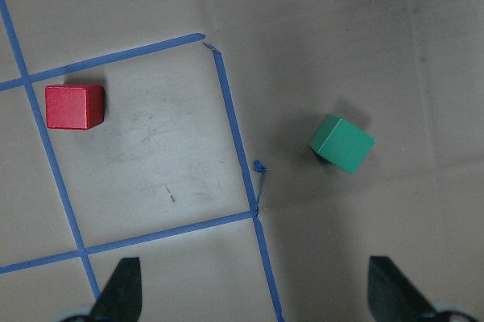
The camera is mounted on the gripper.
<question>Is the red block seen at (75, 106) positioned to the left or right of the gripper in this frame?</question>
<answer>Left</answer>
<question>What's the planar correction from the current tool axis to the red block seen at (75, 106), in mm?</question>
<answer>Left 187mm; up 54mm</answer>
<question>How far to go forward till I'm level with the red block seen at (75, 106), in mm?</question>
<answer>268mm</answer>
